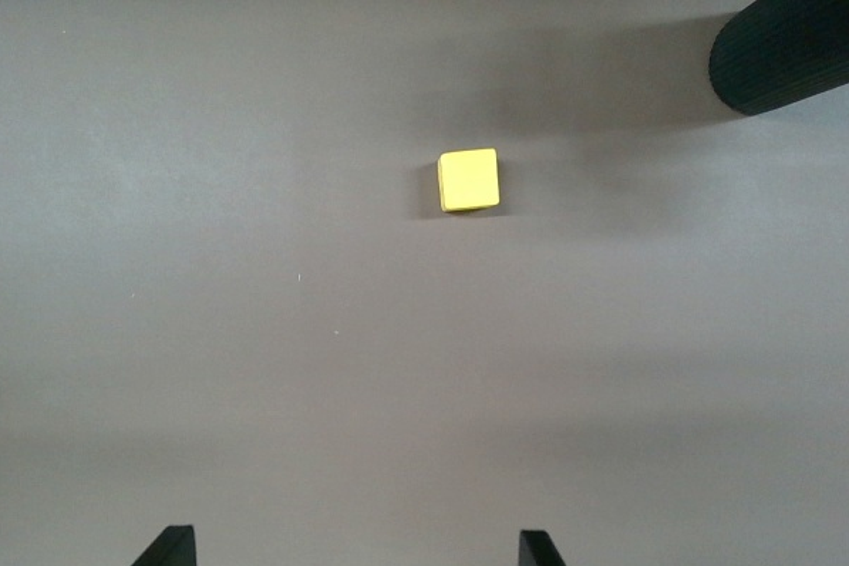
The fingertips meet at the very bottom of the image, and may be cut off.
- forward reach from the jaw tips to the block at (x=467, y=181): 34.7cm.
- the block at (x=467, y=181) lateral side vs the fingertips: Right.
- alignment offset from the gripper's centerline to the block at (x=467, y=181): Right: 7.5cm, then up: 16.5cm.
